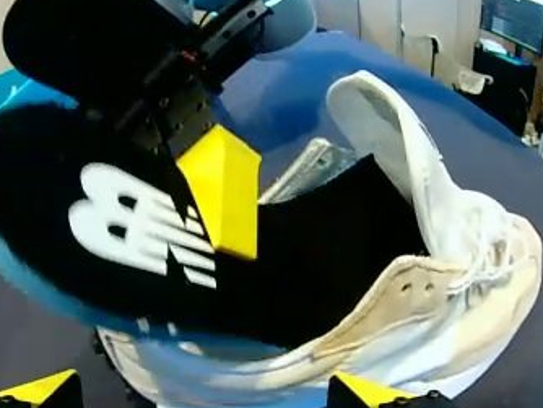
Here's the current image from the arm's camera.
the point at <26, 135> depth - 6.3 centimetres
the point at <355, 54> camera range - 72.7 centimetres
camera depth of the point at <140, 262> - 7.2 centimetres
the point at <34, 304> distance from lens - 23.2 centimetres
